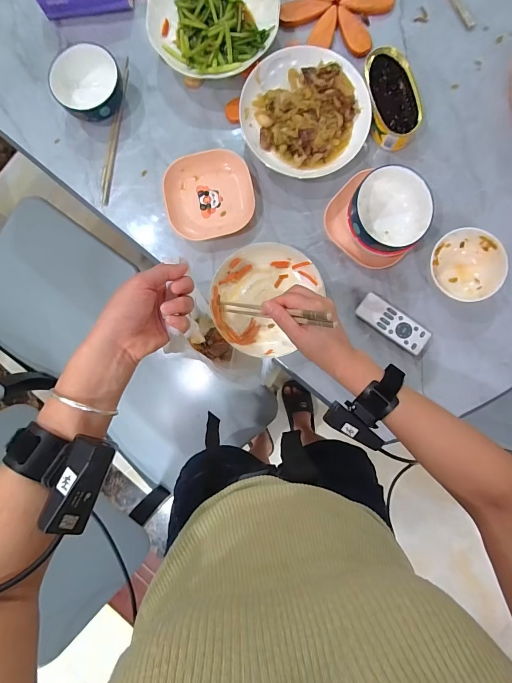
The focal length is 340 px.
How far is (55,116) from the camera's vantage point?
0.586m

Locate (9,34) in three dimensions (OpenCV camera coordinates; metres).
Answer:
(-0.433, -0.538, 0.598)

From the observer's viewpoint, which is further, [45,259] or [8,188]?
[8,188]

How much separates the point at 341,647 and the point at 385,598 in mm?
39

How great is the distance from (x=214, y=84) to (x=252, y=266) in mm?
327

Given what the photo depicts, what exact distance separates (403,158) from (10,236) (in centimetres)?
91.6

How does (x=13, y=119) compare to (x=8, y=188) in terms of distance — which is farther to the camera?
(x=8, y=188)

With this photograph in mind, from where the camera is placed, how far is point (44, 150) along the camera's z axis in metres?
0.579

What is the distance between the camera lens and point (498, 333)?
0.553 metres

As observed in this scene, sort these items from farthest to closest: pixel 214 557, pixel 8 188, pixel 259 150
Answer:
pixel 8 188, pixel 259 150, pixel 214 557

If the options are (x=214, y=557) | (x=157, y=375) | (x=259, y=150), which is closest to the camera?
(x=214, y=557)

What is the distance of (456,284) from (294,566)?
47.7cm

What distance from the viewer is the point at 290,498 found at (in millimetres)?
363

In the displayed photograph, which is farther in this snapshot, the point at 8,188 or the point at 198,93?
the point at 8,188

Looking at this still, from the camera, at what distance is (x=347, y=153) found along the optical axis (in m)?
0.550

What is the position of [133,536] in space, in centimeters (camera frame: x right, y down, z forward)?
(-24.1, 38.1, 66.6)

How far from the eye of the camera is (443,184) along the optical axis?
55.7cm

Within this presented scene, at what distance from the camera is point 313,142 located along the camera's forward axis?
0.536m

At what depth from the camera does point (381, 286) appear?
0.558 meters

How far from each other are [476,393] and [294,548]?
418mm

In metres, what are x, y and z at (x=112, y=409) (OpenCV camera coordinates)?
(-0.128, 0.061, 0.306)

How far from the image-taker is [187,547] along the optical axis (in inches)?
13.66

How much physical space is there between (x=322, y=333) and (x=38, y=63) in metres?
0.696
